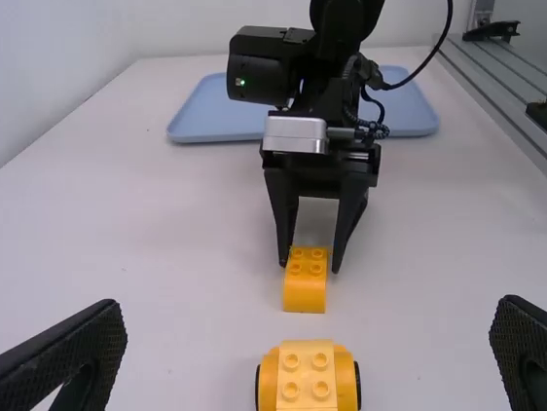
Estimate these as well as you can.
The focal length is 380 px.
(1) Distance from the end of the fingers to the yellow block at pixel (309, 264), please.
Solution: 0.21 metres
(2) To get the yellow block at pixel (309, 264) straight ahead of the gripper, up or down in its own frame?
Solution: down
